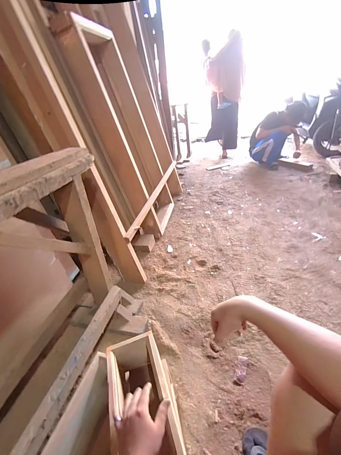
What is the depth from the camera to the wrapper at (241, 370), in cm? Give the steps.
Edges: (243, 356), (238, 385)
Real span across the view ≈ 11.3 cm
Apparent span = √((243 - 238)² + (385 - 356)²) = 29 px
Focal length ≈ 230 px
Distance = focal length · real span / apparent span = 230 · 11.3 / 29 = 89.6 cm
